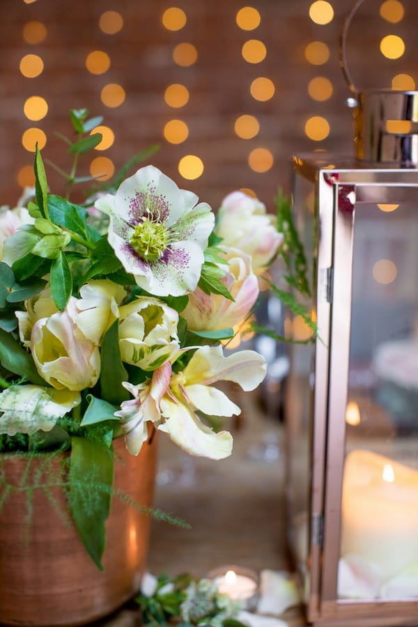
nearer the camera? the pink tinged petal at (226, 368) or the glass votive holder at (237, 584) That would be the pink tinged petal.
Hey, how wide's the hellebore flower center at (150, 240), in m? The hellebore flower center at (150, 240): about 0.023 meters.
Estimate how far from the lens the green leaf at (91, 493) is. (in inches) Its depth is about 26.7 inches.
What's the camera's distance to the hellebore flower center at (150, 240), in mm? I'd say 637 millimeters.
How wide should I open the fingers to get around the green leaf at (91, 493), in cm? Close to 2.6 centimeters.
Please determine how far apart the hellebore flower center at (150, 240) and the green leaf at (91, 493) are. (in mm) Just about 172 millimeters.
